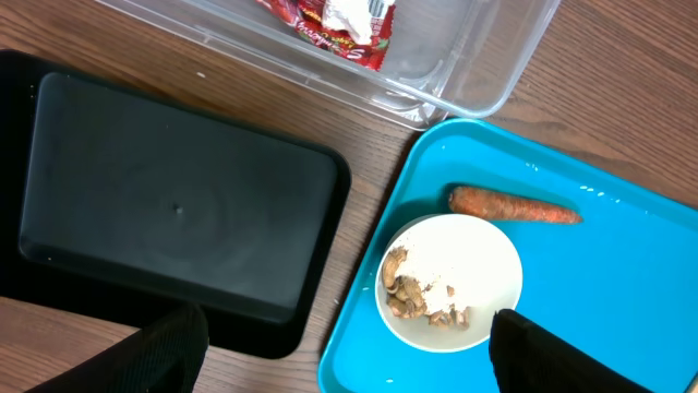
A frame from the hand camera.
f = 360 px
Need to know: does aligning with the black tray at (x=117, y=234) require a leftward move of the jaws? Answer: yes
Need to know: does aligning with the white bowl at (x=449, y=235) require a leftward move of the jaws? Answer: no
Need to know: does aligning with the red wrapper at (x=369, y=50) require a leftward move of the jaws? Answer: no
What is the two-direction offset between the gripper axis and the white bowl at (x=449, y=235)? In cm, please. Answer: 8.6 right / 9.0 down
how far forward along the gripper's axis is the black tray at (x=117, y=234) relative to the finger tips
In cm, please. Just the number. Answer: 19.3
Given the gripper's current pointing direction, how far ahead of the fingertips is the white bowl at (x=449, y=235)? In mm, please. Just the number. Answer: 187
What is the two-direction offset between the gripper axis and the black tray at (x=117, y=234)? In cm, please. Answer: 20.5 left / 9.3 down
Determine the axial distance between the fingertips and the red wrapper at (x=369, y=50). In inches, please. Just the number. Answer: 8.1
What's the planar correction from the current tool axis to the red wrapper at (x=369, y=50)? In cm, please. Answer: 1.4 right / 5.5 up
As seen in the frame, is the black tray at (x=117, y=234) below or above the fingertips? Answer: above
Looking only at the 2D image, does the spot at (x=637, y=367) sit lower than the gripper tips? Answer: yes
